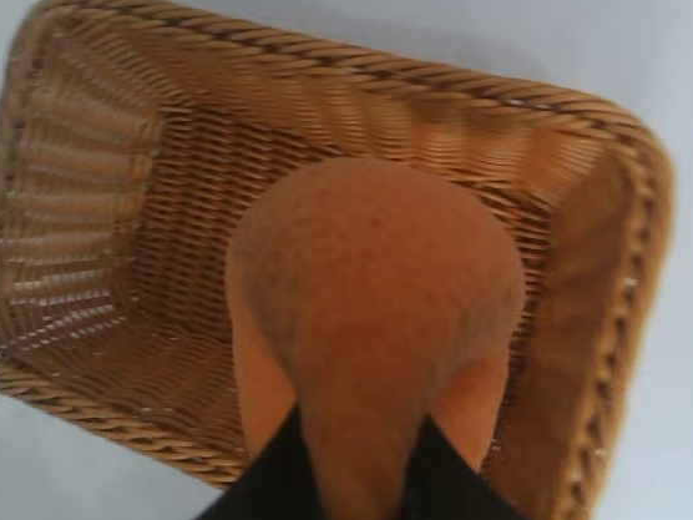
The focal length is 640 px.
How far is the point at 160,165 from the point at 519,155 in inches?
7.64

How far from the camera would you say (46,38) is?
28.6 cm

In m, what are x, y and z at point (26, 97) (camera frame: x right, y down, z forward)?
(-0.143, -0.073, 0.291)

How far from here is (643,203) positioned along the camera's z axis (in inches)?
8.75

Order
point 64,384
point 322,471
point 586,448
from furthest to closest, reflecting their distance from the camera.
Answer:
point 64,384 → point 586,448 → point 322,471

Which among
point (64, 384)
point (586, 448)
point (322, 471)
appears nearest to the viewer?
point (322, 471)

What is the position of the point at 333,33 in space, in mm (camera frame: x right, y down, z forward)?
(-7, -122, 342)

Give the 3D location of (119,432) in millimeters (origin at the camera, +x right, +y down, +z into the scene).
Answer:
(-98, 74, 280)

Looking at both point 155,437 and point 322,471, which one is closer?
point 322,471

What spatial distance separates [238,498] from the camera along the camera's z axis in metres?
0.078

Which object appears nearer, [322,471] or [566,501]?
[322,471]

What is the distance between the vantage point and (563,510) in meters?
0.228

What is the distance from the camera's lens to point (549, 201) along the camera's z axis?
29.9cm

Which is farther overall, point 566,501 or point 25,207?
point 25,207

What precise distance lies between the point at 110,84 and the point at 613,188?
0.239m

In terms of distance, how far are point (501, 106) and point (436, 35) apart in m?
0.111

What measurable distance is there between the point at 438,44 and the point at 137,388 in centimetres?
22.6

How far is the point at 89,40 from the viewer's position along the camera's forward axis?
0.294 meters

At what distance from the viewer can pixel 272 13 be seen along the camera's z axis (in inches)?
13.79

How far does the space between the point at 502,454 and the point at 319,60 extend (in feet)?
0.633

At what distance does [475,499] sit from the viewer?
7.8 cm

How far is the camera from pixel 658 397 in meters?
0.301

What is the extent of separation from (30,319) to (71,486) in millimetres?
121
